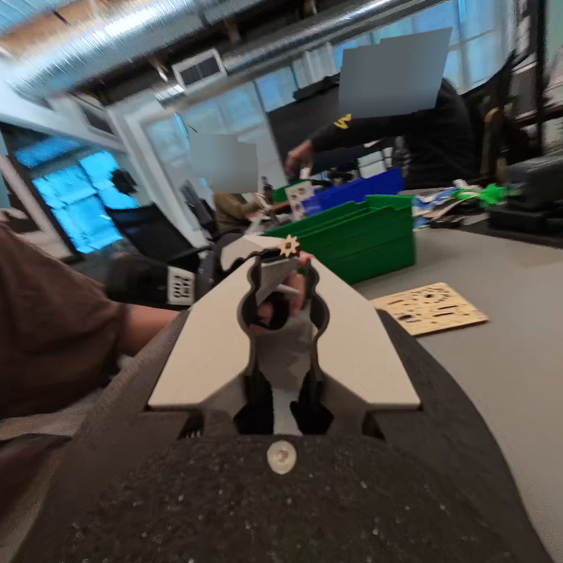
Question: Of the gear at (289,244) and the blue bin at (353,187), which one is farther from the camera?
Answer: blue bin

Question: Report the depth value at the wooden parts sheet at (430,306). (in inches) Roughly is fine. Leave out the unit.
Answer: 11

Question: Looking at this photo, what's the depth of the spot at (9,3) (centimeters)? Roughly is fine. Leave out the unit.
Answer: 202

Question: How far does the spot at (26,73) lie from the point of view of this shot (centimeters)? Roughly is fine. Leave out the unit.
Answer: 264

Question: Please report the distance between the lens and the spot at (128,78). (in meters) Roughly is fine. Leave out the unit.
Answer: 4.11

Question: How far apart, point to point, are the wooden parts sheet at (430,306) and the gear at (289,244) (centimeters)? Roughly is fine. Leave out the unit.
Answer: 20

